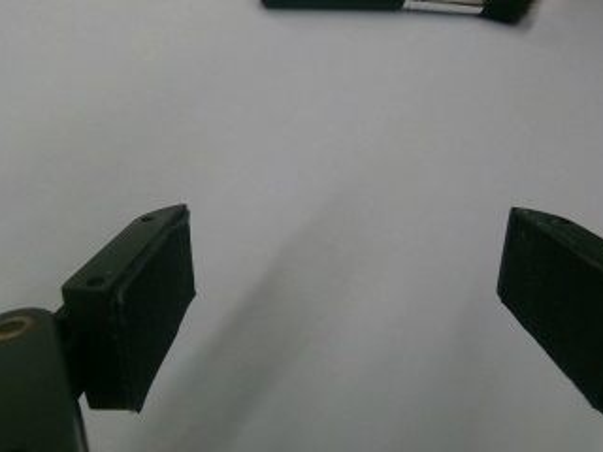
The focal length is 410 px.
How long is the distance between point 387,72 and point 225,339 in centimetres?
14.8

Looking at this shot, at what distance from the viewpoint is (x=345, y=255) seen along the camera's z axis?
164 mm

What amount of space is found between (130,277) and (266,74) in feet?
0.479

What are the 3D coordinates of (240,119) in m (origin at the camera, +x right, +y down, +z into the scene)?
(-0.027, -0.047, 0.181)

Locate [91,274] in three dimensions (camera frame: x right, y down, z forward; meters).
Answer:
(-0.037, 0.008, 0.071)

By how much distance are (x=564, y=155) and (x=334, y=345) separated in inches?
5.87

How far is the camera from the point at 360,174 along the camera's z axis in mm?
179

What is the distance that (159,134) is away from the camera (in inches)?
6.81

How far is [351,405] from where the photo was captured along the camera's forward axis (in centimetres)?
14.4

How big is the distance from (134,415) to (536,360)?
14.9cm

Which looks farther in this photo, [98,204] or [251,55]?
[251,55]

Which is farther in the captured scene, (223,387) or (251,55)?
(251,55)

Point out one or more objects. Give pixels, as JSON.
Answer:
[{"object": "brush", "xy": [396, 6]}]

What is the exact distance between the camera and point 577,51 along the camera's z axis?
8.94 inches

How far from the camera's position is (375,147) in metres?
0.186

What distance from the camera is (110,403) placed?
0.234ft

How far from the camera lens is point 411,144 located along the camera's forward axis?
18.9 cm

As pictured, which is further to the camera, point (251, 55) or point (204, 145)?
point (251, 55)
